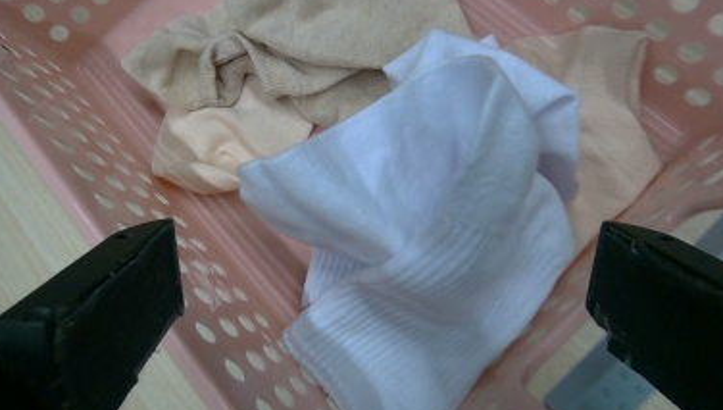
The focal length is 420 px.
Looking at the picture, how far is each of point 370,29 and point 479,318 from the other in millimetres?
133

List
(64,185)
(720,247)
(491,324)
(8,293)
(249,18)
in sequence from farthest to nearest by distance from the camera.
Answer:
(8,293) → (249,18) → (491,324) → (64,185) → (720,247)

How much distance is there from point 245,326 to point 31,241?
15.0 centimetres

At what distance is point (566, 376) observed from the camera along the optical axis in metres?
0.113

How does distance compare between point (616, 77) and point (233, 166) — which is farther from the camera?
point (233, 166)

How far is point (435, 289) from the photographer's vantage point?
140mm

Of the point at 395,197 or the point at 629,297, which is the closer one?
the point at 629,297

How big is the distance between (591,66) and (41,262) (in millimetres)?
287

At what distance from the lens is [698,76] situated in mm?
168

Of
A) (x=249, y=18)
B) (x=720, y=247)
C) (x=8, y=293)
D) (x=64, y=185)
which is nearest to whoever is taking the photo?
(x=720, y=247)

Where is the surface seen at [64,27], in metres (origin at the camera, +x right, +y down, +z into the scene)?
(-0.163, -0.097, 0.221)

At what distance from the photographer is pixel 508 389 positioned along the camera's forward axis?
13.5 centimetres

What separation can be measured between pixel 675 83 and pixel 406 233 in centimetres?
13.6

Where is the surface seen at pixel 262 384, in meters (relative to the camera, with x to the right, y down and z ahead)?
(-0.032, 0.057, 0.133)

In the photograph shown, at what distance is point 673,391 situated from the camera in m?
0.070

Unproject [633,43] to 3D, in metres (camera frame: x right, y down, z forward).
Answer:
(0.107, -0.064, 0.169)

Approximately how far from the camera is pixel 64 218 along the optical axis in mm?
221

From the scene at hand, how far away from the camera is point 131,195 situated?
0.545ft

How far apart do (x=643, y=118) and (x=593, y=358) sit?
134mm

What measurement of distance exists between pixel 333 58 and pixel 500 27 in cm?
8.9

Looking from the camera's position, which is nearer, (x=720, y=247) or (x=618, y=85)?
(x=720, y=247)

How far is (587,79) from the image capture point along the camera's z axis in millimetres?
182

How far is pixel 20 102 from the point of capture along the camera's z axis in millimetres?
149
